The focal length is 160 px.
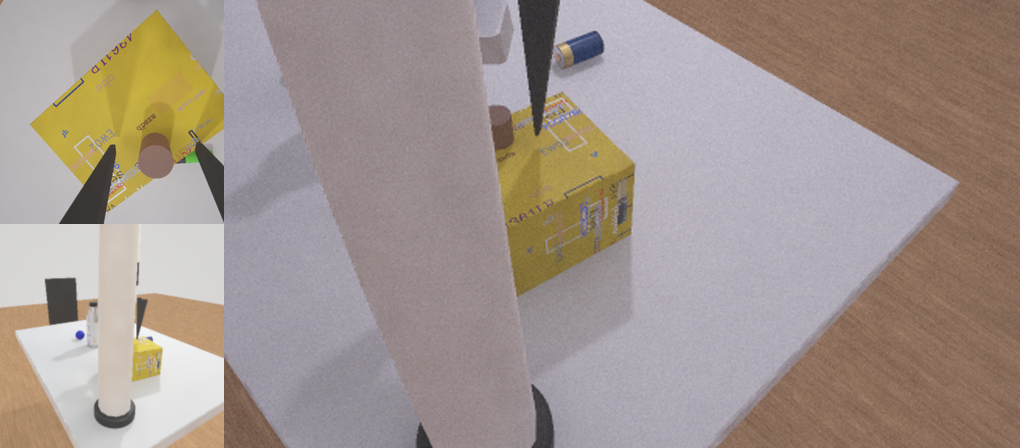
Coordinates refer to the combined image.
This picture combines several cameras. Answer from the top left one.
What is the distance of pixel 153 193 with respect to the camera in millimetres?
229

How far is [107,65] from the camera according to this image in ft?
0.400

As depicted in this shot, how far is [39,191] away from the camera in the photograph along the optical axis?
278 mm

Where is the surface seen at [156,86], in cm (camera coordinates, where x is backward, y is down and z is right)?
(-11.5, -2.1, 3.6)

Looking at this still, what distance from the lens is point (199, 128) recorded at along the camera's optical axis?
4.41 inches

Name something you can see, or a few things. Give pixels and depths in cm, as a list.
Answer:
- cylinder (155, 156): 10.0 cm
- box (135, 107): 12.3 cm

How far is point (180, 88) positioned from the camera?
0.361 ft

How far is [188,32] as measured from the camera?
172 mm

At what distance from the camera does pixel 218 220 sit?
0.692 feet

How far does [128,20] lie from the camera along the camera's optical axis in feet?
0.622

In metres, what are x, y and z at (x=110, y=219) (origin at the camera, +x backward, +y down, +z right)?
(-0.256, 0.161, 0.005)
